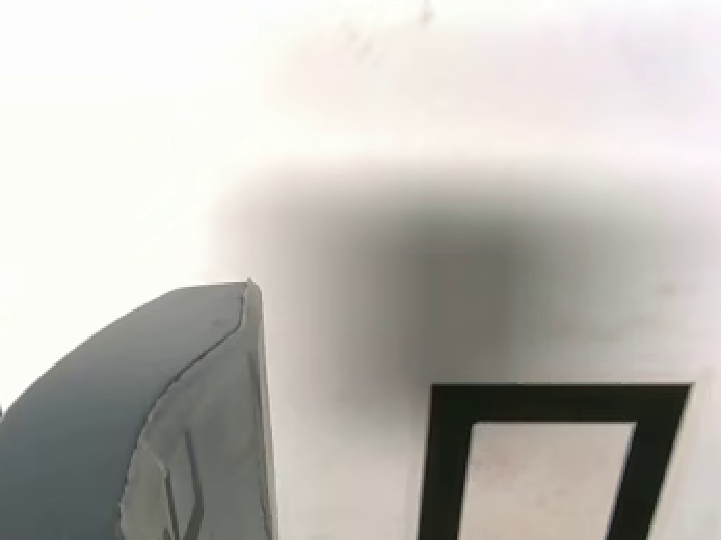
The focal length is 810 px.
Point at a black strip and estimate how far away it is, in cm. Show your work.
Position in the image: (653, 408)
Endpoints: (424, 484), (661, 484)
Size in pixels = 661 - 424 = 237 px
Actual size ≈ 9.5 cm
Depth = focal length × actual size / size in pixels = 810 × 9.5 / 237 = 32.5 cm
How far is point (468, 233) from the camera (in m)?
0.28
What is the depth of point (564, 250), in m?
0.28
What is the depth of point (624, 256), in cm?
27.8
